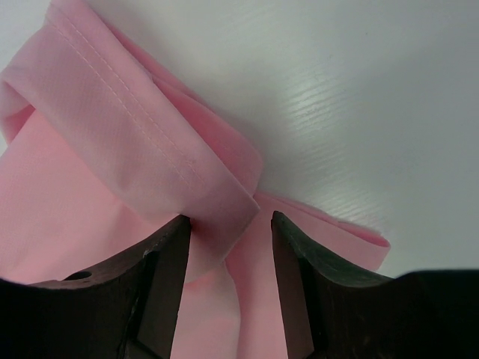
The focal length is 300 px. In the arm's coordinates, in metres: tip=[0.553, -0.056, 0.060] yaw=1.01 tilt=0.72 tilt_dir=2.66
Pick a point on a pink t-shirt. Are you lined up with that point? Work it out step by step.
Pink t-shirt: pixel (98, 112)
Going straight down, the gripper lands at: (231, 218)
Error right in the image: about -0.063 m
Error up in the image: about 0.054 m
Image right, in the arm's axes = (cos(yaw), sin(yaw)) = (cos(1.01), sin(1.01)) = (0.532, 0.847)
Image up, in the arm's axes = (-sin(yaw), cos(yaw)) = (-0.847, 0.532)
Move = error right * image right + error up * image up = -0.063 * (0.532, 0.847) + 0.054 * (-0.847, 0.532) = (-0.079, -0.025) m
New position = tip + move = (0.553, -0.056) + (-0.079, -0.025) = (0.474, -0.081) m
Length of the move = sqrt((-0.079)^2 + (-0.025)^2) = 0.083 m
Lined up (within 0.02 m)? 0.083 >= 0.02, so no
